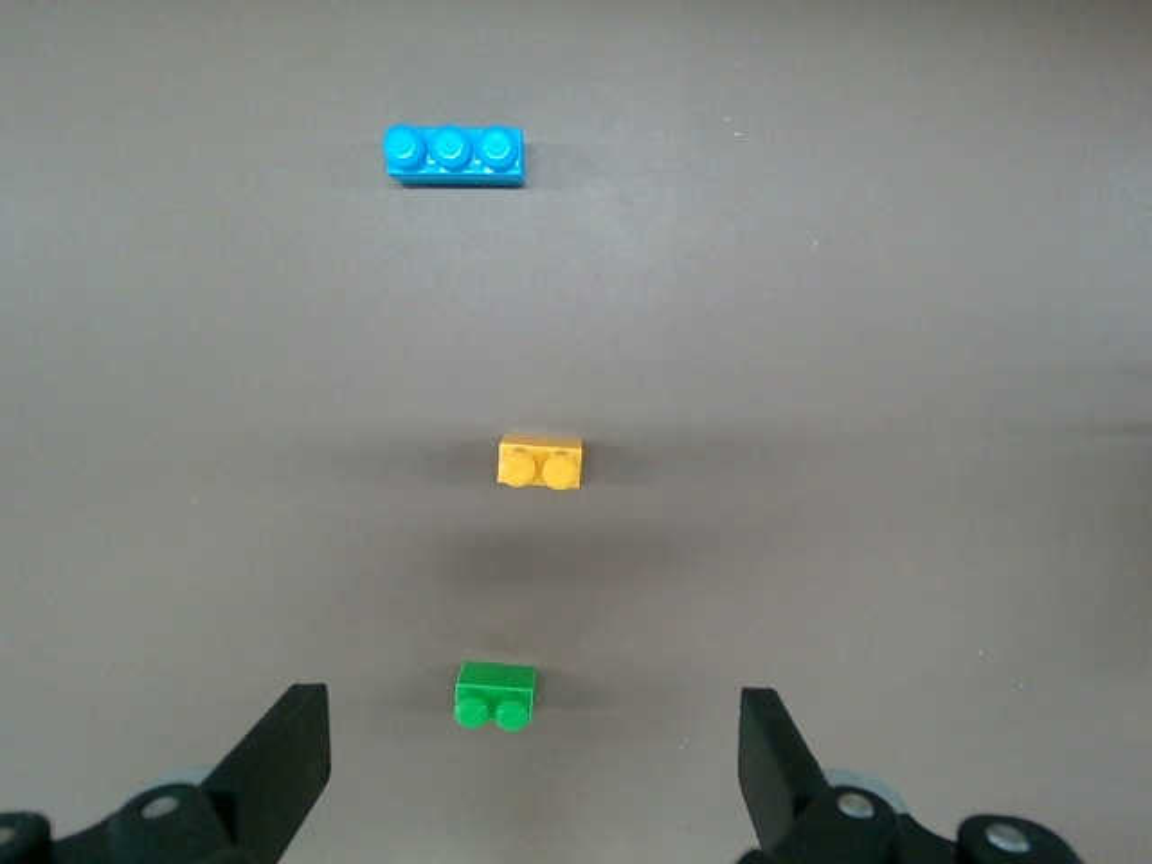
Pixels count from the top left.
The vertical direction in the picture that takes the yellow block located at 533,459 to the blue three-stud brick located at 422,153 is up.
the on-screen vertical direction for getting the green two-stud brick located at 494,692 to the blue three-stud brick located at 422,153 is up
